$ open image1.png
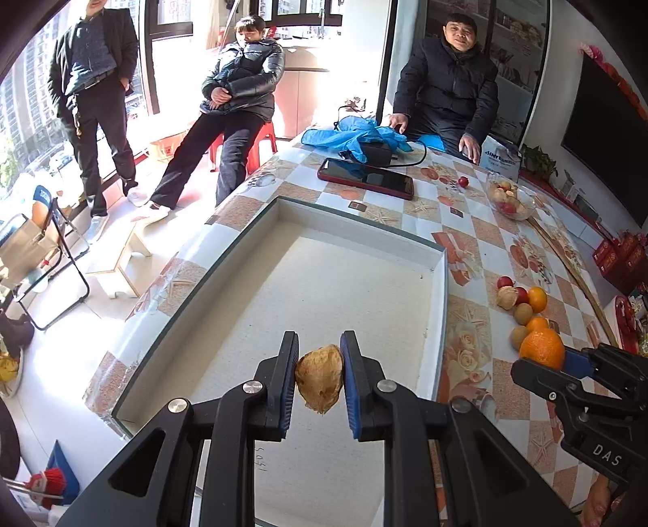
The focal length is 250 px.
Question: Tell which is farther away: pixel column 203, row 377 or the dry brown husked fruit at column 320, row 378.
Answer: pixel column 203, row 377

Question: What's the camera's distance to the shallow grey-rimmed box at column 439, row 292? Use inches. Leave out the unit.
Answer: 8.9

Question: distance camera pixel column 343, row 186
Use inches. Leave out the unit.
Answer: 14.8

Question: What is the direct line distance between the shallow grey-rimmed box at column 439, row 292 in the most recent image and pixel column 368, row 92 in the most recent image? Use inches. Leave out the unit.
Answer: 51.4

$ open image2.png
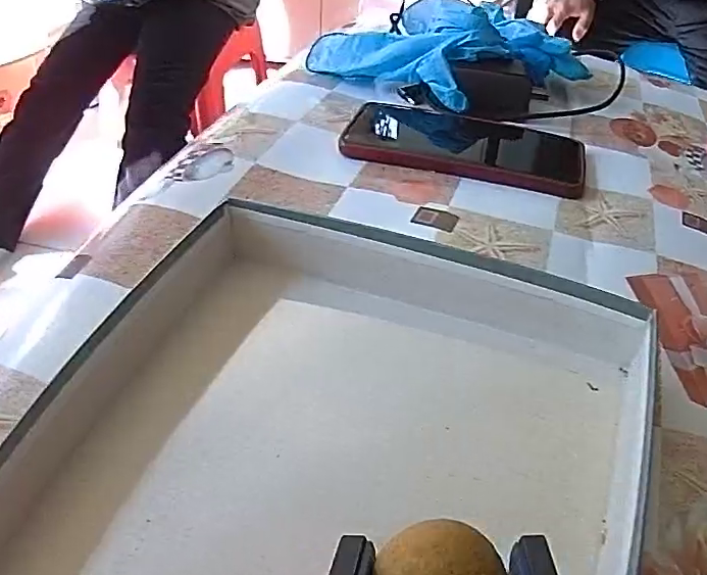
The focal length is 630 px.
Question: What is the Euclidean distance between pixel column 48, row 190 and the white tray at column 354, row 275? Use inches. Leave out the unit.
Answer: 55.9

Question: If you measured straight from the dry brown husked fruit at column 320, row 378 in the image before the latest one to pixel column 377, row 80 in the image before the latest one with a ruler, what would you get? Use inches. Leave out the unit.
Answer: 63.1

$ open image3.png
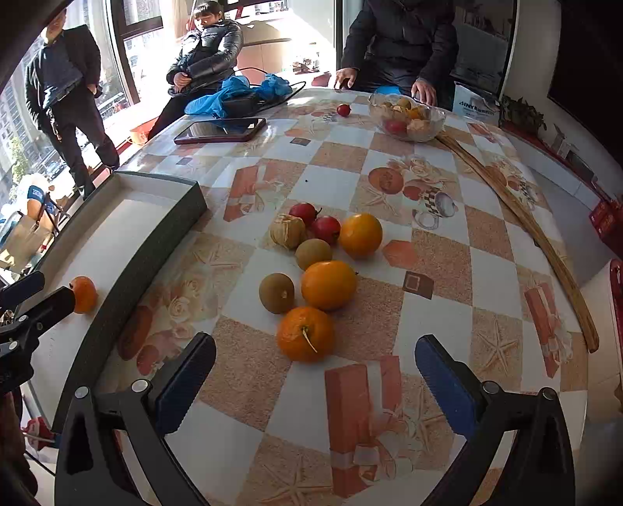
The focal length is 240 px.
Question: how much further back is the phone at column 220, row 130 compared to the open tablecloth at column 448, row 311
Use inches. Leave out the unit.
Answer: 6.5

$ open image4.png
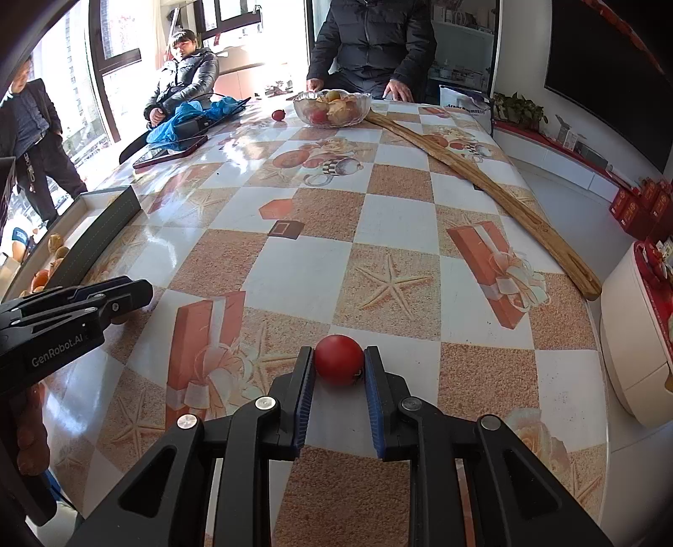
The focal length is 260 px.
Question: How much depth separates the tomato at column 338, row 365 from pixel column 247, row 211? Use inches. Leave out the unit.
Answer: 4.0

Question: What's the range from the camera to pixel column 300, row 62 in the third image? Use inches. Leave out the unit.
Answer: 35.5

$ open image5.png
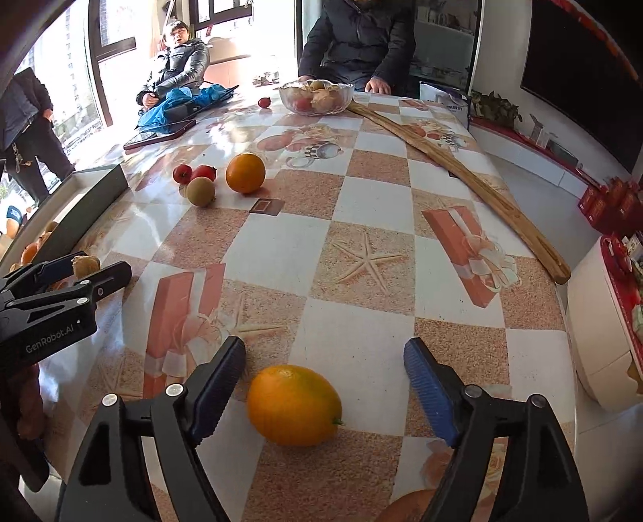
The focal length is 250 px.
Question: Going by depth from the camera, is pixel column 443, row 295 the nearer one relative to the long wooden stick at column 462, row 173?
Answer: Yes.

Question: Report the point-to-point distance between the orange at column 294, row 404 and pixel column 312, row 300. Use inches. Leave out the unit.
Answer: 2.6

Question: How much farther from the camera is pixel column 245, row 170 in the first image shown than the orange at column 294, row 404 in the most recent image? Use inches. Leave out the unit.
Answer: 41.0

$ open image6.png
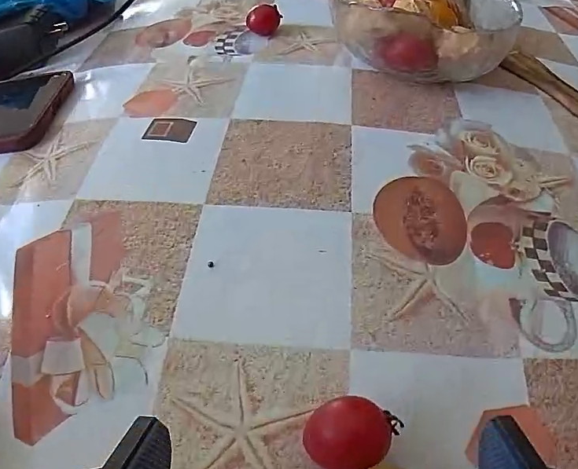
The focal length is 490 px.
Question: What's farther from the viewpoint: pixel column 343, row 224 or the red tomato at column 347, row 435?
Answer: pixel column 343, row 224

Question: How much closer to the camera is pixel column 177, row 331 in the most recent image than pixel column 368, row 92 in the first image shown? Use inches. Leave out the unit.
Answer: 34.8

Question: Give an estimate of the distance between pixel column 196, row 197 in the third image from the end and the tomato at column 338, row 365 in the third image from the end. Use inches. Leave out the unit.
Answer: 9.4

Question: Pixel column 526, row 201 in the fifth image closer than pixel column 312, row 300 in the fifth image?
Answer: No.

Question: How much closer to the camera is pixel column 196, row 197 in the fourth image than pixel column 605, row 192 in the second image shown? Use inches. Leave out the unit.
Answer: 5.9

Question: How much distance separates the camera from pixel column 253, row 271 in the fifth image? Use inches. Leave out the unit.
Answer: 5.9

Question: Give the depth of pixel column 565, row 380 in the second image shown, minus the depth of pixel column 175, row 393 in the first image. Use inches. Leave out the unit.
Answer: 3.7

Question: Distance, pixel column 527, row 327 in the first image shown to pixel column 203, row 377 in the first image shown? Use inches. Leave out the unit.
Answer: 13.5

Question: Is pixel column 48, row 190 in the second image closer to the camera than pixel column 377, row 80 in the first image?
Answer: No.

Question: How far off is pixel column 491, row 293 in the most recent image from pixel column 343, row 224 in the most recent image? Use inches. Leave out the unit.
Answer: 2.6

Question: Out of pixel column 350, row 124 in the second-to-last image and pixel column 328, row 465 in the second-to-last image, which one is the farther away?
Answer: pixel column 350, row 124 in the second-to-last image

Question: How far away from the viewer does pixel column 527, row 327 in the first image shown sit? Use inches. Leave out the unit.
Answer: 8.3

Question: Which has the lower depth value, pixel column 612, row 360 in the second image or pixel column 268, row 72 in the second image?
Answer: pixel column 612, row 360 in the second image

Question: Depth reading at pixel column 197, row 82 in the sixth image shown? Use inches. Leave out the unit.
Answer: 10.9

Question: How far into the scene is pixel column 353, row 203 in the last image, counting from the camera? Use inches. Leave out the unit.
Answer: 8.1

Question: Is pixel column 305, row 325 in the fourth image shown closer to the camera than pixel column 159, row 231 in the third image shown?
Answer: Yes.

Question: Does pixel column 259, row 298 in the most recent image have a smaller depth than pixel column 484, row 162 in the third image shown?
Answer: Yes.

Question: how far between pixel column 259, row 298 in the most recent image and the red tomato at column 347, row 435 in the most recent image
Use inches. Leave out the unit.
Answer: 2.6

